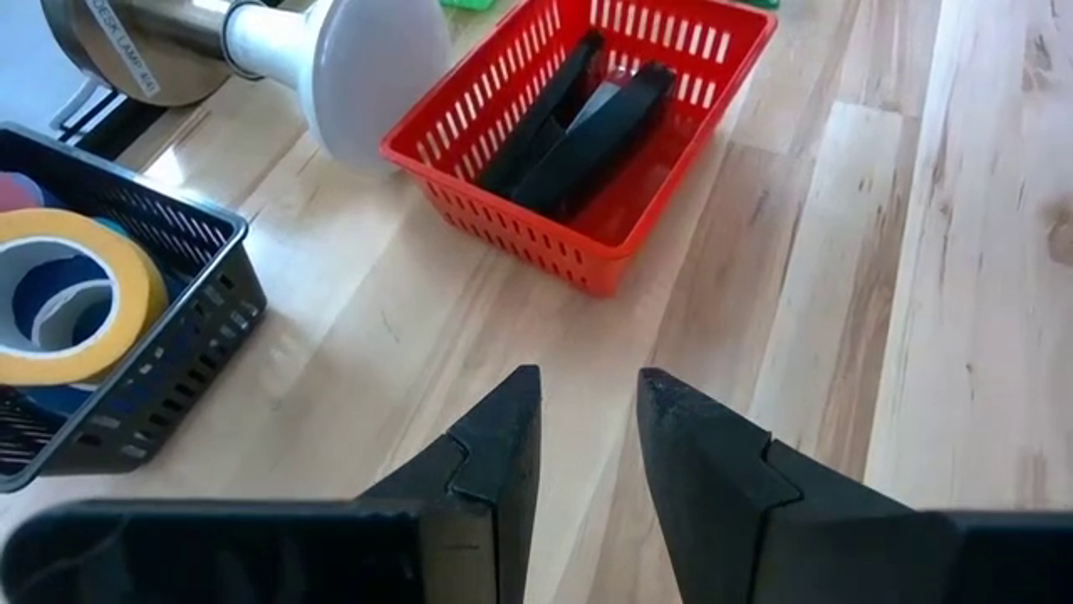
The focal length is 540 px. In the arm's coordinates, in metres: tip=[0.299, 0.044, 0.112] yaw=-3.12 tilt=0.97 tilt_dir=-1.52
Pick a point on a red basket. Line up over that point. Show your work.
Red basket: pixel (706, 36)
Spot straight below the gripper: (581, 531)
Offset right in the picture ≈ 0.067 m
Offset up in the picture ≈ 0.207 m
Picture right, in the arm's axes = (cos(yaw), sin(yaw)) = (cos(-3.12), sin(-3.12)) = (-1.000, -0.022)
Picture up, in the arm's axes = (-sin(yaw), cos(yaw)) = (0.022, -1.000)
Move = offset right * picture right + offset up * picture up = 0.067 * (-1.000, -0.022) + 0.207 * (0.022, -1.000) = (-0.062, -0.208) m
New position = tip + move = (0.299, 0.044) + (-0.062, -0.208) = (0.237, -0.164) m
Distance to move = sqrt((-0.062)^2 + (-0.208)^2) = 0.217 m
Lined up before moving (within 0.02 m)? 0.217 >= 0.02, so no
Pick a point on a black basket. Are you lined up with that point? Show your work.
Black basket: pixel (103, 442)
Spot straight below the gripper: (581, 531)
Offset right in the picture ≈ -0.170 m
Offset up in the picture ≈ 0.024 m
Picture right, in the arm's axes = (cos(yaw), sin(yaw)) = (cos(-3.12), sin(-3.12)) = (-1.000, -0.022)
Picture up, in the arm's axes = (-sin(yaw), cos(yaw)) = (0.022, -1.000)
Move = offset right * picture right + offset up * picture up = -0.170 * (-1.000, -0.022) + 0.024 * (0.022, -1.000) = (0.171, -0.020) m
New position = tip + move = (0.299, 0.044) + (0.171, -0.020) = (0.470, 0.024) m
Distance to move = sqrt(0.171^2 + (-0.020)^2) = 0.172 m
Lined up (within 0.02 m)? 0.172 >= 0.02, so no
